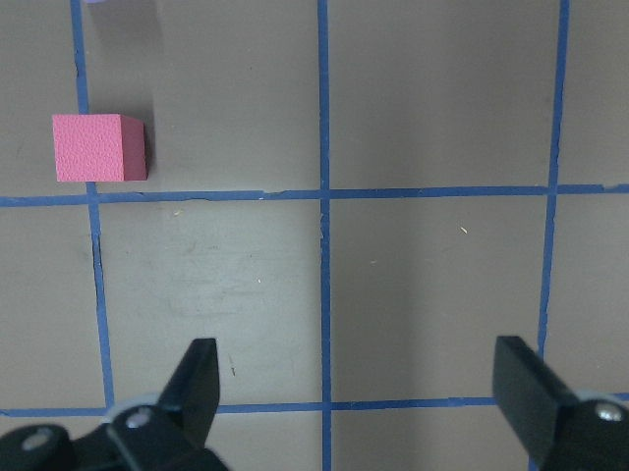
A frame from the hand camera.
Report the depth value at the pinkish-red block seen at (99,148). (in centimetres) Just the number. 40.8
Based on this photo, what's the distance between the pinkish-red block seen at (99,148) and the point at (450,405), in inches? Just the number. 17.8
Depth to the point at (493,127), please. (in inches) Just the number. 18.6
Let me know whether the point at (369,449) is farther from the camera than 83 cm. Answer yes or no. No
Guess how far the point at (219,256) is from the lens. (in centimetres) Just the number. 48.7
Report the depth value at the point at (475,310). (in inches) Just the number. 19.8
